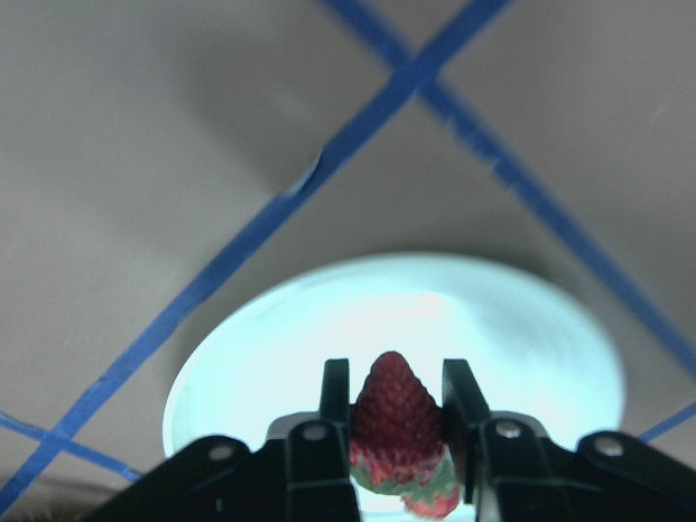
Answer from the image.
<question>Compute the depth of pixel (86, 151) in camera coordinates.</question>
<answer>Approximately 17.6 cm</answer>
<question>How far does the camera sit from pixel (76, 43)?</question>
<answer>Approximately 15.8 cm</answer>
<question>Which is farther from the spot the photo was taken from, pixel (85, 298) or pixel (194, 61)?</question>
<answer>Pixel (85, 298)</answer>
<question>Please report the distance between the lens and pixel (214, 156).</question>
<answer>Approximately 17.9 cm</answer>
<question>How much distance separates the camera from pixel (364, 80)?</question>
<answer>Approximately 16.9 cm</answer>
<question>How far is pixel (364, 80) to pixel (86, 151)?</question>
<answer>Approximately 9.5 cm</answer>
